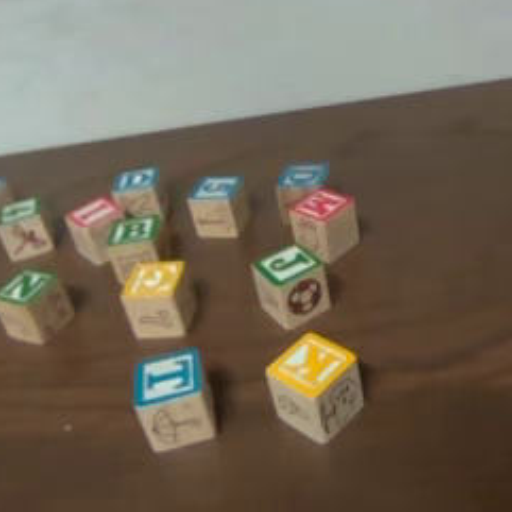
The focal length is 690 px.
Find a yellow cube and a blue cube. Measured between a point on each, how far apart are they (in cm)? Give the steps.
Yellow cube: pixel (313, 387), depth: about 29.1 cm
Blue cube: pixel (173, 400), depth: about 29.8 cm
Offset in the image plane: about 6.1 cm
Depth offset = 29.8 - 29.1 = 0.7 cm
Distance = sqrt(offset in the image plane^2 + depth offset^2) = sqrt(6.1^2 + 0.7^2) = 6.1 cm
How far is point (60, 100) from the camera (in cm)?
61.7
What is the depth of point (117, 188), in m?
0.48
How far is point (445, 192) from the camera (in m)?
0.46
